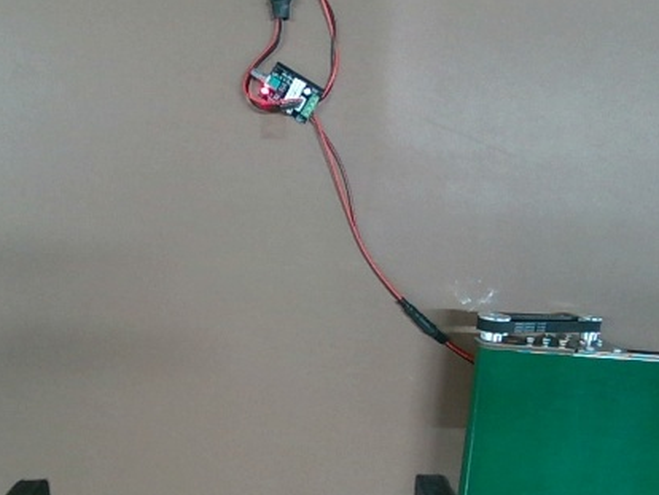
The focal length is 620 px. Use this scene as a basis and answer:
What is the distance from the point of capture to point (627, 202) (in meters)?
0.606

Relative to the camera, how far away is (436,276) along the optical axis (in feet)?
1.946

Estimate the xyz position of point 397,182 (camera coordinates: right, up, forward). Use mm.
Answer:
(61, 60, 578)

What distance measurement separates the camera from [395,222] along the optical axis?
582mm

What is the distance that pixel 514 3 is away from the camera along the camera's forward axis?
1.873 feet

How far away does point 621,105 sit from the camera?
0.594m

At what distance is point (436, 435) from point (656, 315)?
242 mm

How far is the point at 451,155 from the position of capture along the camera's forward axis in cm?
58.1

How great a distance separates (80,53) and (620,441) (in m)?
0.584

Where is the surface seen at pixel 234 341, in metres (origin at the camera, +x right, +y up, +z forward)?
(-0.090, -0.089, 0.578)

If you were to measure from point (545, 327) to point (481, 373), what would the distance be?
7.1 cm

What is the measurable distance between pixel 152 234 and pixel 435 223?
26.3 cm

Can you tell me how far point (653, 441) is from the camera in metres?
0.558

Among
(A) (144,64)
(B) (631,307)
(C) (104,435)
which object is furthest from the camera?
(B) (631,307)

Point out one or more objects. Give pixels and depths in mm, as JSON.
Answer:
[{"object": "small circuit board", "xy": [282, 91], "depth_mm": 546}, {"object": "long dark-green conveyor belt", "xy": [621, 435], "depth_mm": 555}]

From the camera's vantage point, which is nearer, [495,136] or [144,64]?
[144,64]

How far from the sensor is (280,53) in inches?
21.71

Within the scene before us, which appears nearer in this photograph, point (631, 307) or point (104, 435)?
point (104, 435)
